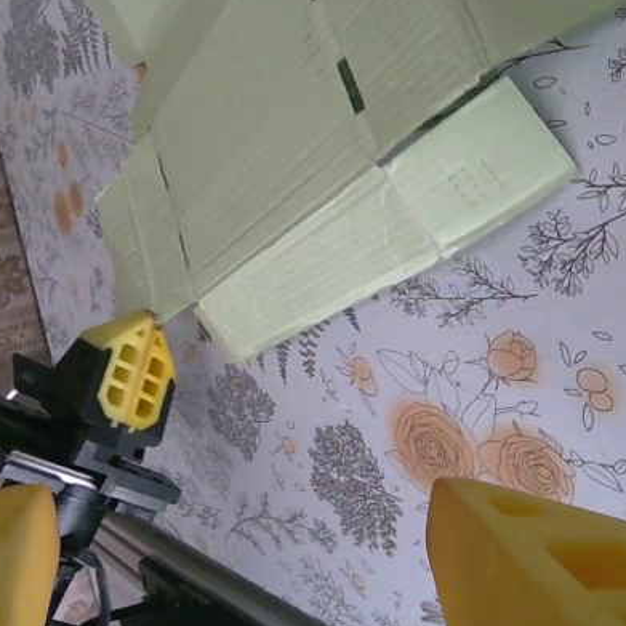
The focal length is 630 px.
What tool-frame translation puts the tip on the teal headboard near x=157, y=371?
I can't find the teal headboard in this picture.
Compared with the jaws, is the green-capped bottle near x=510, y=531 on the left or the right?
I don't see any green-capped bottle in this image.
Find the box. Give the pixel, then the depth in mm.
x=359, y=114, 200 mm
